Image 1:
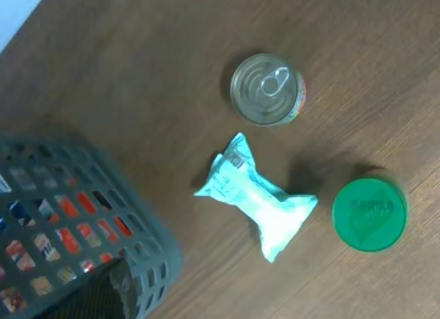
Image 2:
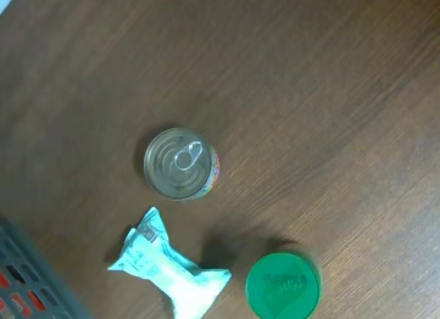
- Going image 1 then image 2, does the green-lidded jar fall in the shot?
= yes
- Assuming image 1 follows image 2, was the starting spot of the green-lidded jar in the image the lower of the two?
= yes
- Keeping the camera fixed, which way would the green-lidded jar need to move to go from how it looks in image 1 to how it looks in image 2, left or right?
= left
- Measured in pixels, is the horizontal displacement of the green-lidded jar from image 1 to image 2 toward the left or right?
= left
